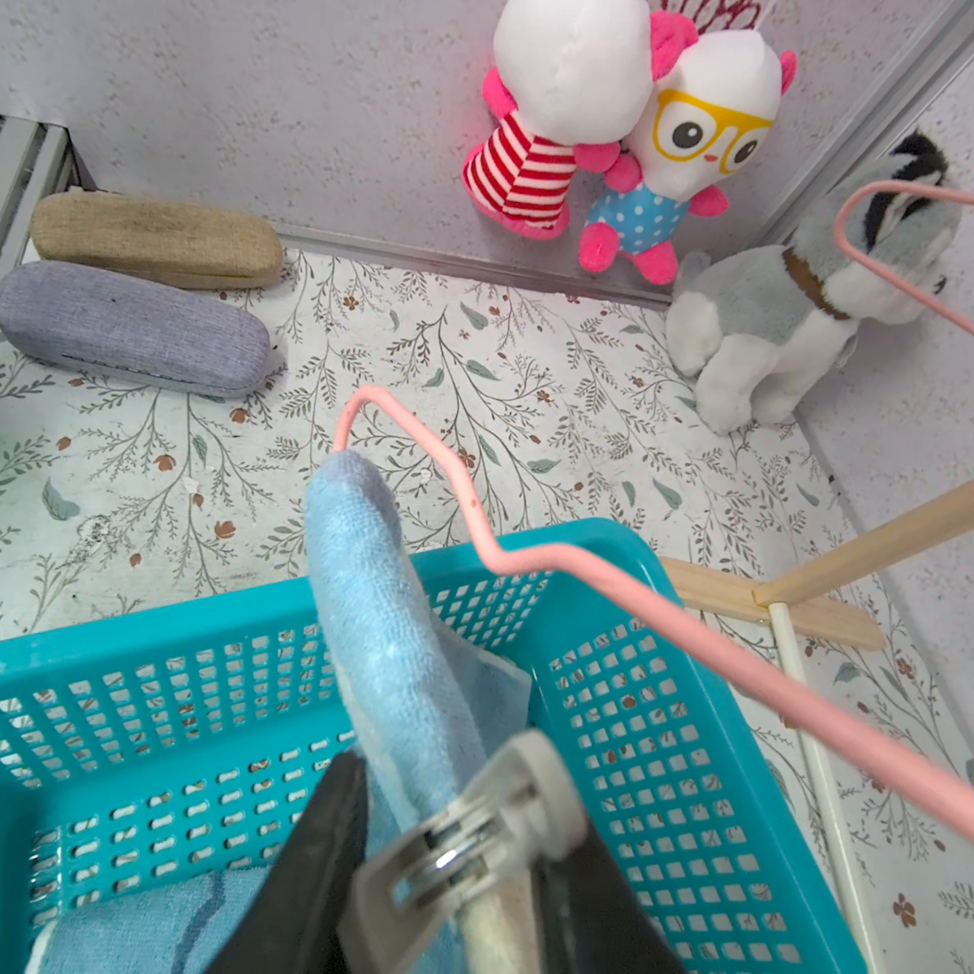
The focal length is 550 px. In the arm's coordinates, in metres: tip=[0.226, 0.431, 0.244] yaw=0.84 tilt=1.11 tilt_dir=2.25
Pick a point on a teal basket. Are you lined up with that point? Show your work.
Teal basket: pixel (92, 665)
Going straight down, the gripper lands at: (448, 787)
Gap right in the image ≈ -0.094 m
Gap up in the image ≈ 0.047 m
Image right, in the arm's axes = (cos(yaw), sin(yaw)) = (cos(0.84), sin(0.84)) = (0.667, 0.745)
Image up, in the arm's axes = (-sin(yaw), cos(yaw)) = (-0.745, 0.667)
Move = gap right × image right + gap up × image up = -0.094 × (0.667, 0.745) + 0.047 × (-0.745, 0.667) = (-0.098, -0.039) m
Goal = tip + move = (0.226, 0.431) + (-0.098, -0.039) = (0.128, 0.392) m
Length of the move = √((-0.098)² + (-0.039)²) = 0.105 m
Lined up (within 0.02 m)? 0.105 ≥ 0.02, so no
